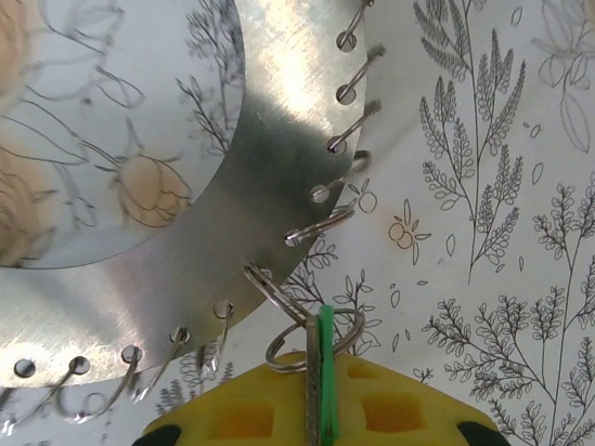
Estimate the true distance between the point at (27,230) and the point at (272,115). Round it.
Approx. 6 cm.

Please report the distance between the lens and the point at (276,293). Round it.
Approx. 10 cm.

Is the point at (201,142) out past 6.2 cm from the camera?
Yep.

